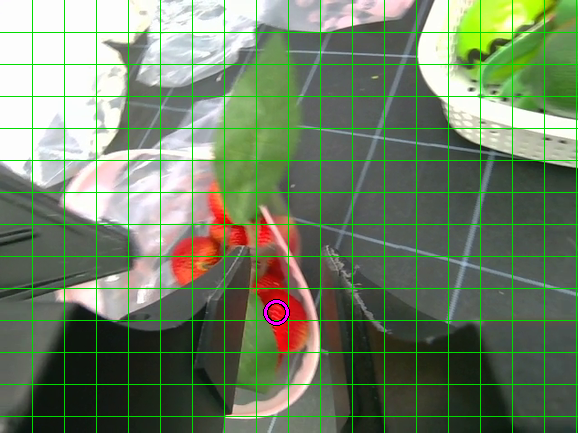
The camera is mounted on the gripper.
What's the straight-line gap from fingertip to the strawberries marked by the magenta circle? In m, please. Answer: 0.061m
